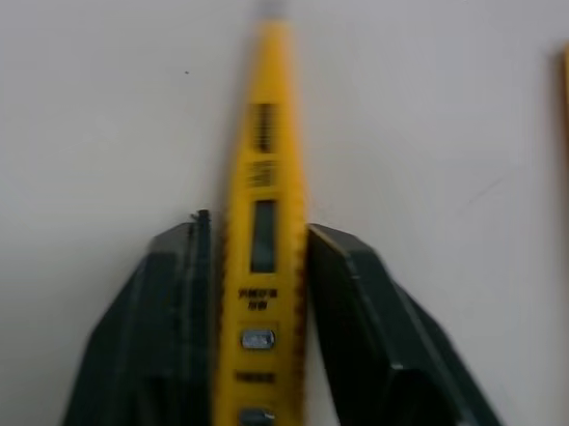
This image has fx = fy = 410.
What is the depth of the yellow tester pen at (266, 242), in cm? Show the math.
Physical size ≈ 1.9 cm
Opposite edges: (222, 242), (306, 243)
Size in the image = √((306 - 222)² + (243 - 242)²) = 84 px
Depth = focal length · physical size / size in the image = 410 · 1.9 / 84 = 9.3 cm
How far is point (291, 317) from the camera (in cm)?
8.3
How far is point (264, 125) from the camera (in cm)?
9.6
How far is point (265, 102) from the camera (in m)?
0.10
